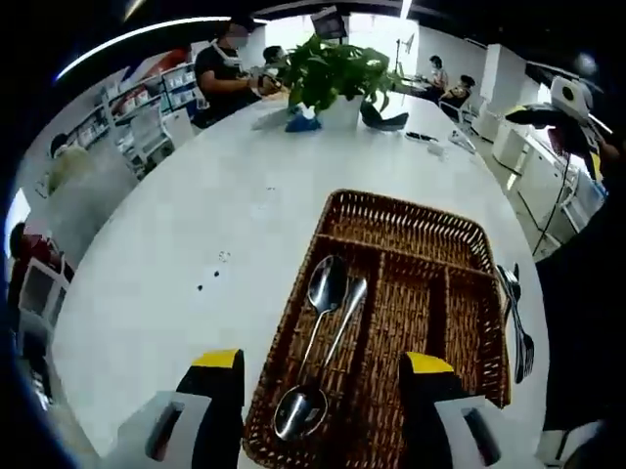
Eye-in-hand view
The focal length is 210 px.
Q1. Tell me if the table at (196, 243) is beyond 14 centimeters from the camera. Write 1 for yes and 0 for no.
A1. 1

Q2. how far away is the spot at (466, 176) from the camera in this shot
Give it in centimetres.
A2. 44.2 centimeters

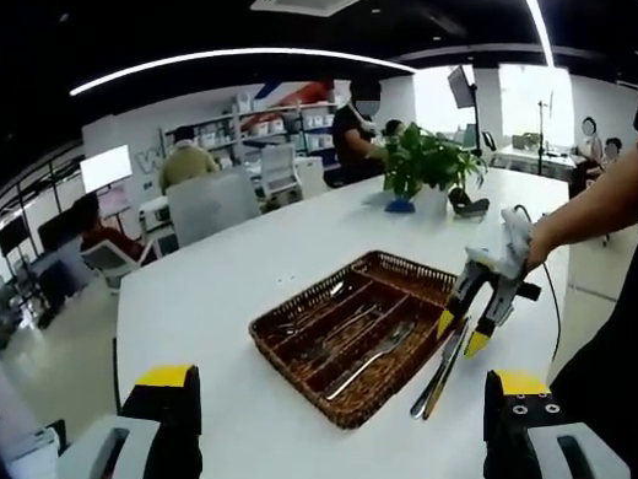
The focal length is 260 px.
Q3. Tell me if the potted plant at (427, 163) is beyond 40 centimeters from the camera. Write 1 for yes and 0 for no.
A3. 1

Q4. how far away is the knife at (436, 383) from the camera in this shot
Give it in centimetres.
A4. 30.7 centimeters

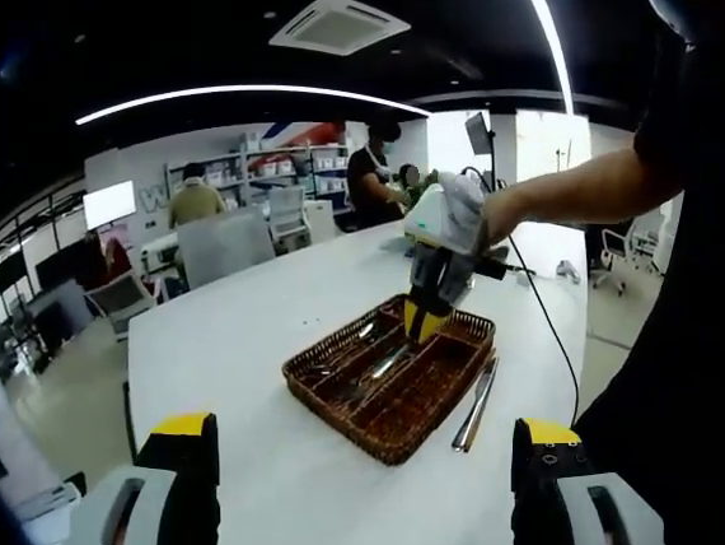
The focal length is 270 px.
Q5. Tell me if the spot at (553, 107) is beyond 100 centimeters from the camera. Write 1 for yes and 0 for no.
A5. 1

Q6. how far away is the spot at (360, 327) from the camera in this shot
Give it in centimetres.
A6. 56.5 centimeters

